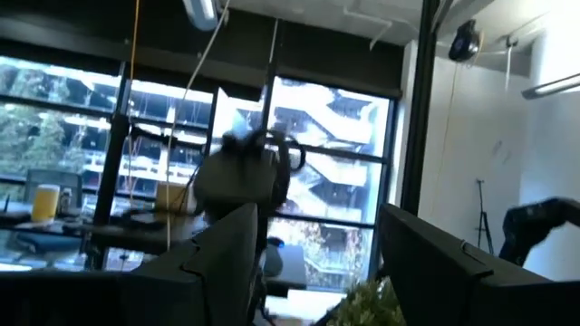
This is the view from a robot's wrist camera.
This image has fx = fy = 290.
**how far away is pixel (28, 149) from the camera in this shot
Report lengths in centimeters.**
Around 294cm

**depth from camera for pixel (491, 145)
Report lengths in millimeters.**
Around 3366mm

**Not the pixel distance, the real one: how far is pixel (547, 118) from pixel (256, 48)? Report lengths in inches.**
Around 128in

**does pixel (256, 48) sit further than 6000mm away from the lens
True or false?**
False

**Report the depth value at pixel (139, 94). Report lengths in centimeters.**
Around 314cm

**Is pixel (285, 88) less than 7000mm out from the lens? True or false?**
True

